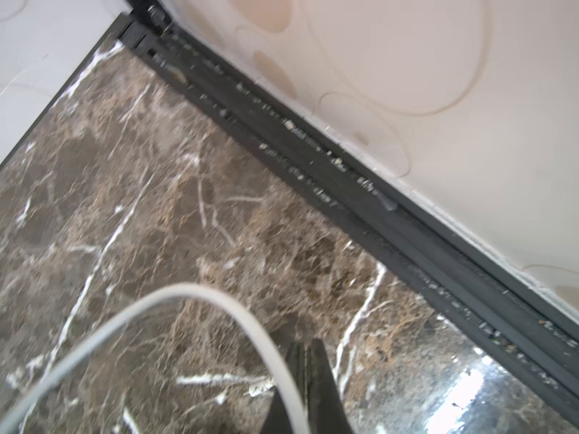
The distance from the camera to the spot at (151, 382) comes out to 217 millimeters.
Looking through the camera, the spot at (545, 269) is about 173 millimeters away.
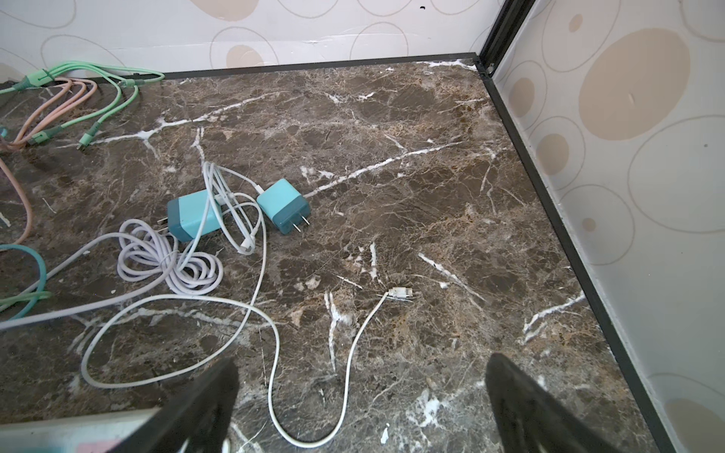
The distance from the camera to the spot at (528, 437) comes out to 76 millimeters.
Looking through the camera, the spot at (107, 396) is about 225 millimeters away.
